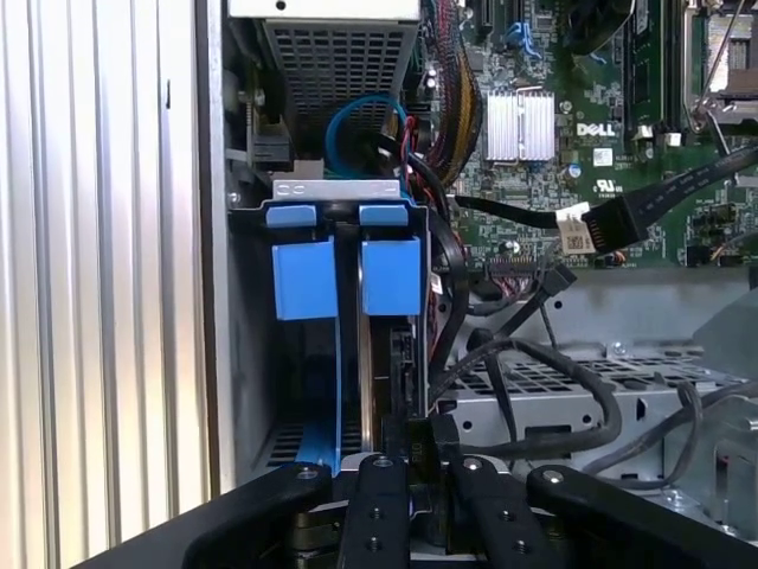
breadth of the black connector at 614,225 ... 0.5 inches
depth of the black connector at 614,225 ... 5.2 inches
